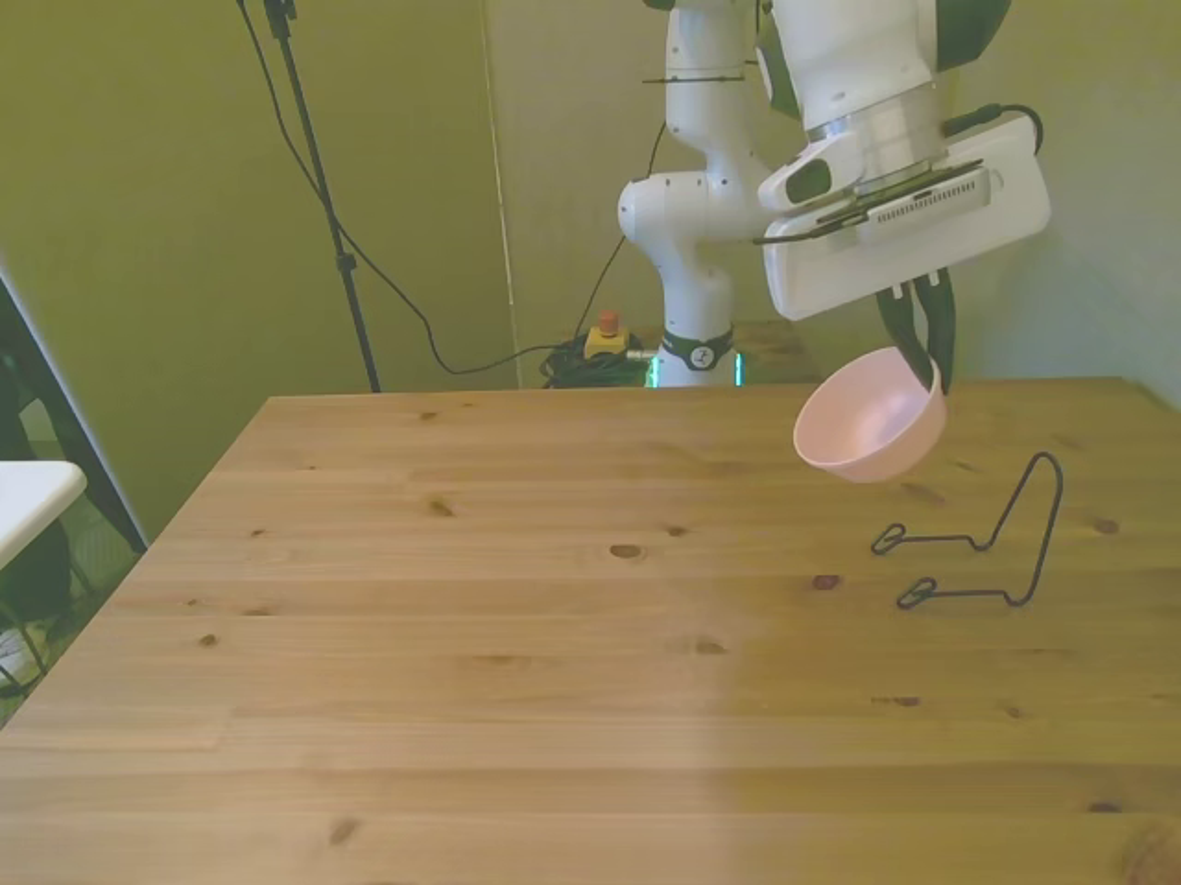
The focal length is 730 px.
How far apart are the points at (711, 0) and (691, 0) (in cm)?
2.4
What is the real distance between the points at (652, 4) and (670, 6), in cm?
2.2
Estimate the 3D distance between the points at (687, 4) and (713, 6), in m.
0.032
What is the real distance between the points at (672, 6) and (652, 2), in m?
0.026
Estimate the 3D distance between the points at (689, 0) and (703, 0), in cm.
1.7
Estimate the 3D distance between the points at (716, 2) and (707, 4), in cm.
1.1
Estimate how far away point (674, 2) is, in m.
0.867
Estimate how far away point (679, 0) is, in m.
0.864
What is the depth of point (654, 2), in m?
0.868
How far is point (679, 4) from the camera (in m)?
0.872
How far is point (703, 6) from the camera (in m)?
0.877
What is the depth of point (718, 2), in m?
0.869
